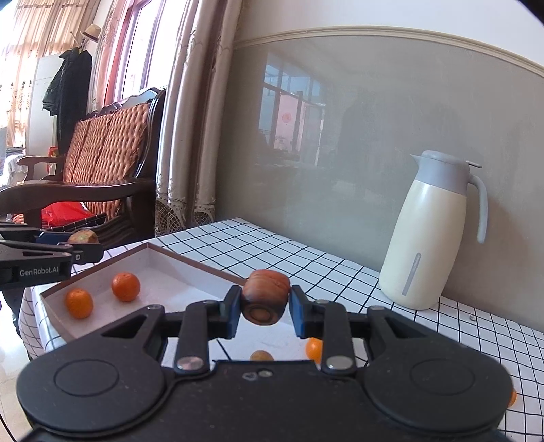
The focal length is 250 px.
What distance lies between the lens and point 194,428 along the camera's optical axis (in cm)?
3.6

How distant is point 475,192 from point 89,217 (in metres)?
1.162

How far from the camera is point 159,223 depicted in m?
0.772

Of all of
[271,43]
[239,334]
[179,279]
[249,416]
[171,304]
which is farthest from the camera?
[271,43]

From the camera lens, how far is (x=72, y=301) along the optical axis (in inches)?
9.67

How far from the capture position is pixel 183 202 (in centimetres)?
72.9

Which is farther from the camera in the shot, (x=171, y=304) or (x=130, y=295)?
(x=171, y=304)

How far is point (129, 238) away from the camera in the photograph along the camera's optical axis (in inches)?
31.75

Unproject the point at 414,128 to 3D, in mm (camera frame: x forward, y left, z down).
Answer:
(441, -316, -219)

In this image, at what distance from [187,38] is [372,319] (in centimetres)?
84.6

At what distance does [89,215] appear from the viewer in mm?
821

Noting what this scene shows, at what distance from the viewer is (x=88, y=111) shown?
1.577m

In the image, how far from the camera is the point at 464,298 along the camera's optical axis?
422mm

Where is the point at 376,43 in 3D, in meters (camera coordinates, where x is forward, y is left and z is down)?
(0.435, -0.260, -0.444)

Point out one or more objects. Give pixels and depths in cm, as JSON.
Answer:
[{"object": "tray", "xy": [166, 282], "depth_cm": 38.2}]

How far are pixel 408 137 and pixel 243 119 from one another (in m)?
0.469

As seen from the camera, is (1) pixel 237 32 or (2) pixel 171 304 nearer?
(2) pixel 171 304

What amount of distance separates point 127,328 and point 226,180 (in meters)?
0.740
